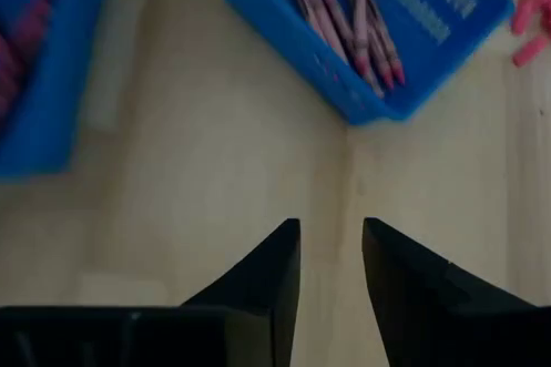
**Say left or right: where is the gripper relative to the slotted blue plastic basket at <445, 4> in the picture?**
Left

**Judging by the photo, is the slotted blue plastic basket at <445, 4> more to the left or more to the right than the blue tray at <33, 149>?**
Right

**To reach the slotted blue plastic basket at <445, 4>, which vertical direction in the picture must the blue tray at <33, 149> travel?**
Up

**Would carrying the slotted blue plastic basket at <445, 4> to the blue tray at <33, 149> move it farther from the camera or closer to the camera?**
Closer

